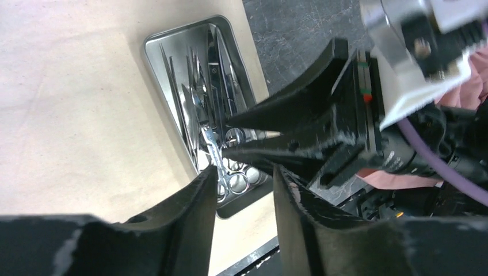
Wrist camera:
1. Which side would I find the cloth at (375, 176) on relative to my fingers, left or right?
right
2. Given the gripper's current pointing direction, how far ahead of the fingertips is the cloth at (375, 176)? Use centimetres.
12.0 centimetres
